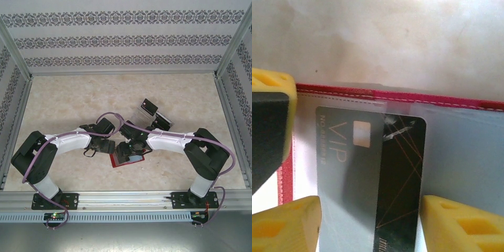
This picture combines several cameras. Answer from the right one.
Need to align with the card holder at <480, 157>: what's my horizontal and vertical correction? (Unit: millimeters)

46 millimetres right, 24 millimetres up

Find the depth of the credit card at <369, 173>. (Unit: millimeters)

104 millimetres

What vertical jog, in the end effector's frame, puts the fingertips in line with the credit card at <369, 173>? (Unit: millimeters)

7 millimetres up

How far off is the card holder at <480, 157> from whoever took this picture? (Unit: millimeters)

86 millimetres

